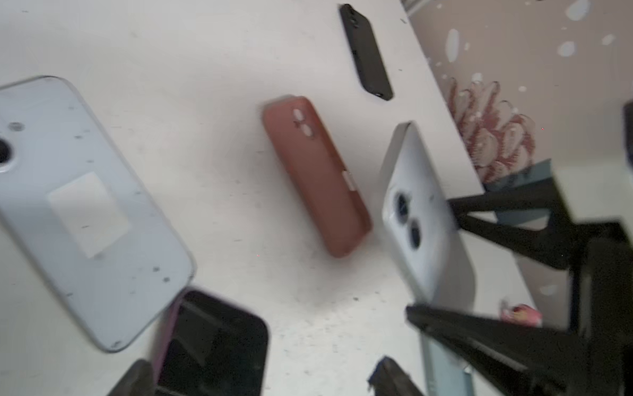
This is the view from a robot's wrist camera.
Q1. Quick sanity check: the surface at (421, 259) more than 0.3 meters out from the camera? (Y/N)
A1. N

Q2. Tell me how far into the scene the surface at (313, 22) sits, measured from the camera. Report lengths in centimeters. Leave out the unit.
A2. 47.2

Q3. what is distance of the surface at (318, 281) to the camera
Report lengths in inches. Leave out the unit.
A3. 12.3

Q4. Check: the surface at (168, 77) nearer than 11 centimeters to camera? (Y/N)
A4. N

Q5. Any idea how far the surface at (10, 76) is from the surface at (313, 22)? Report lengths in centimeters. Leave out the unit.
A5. 37.3

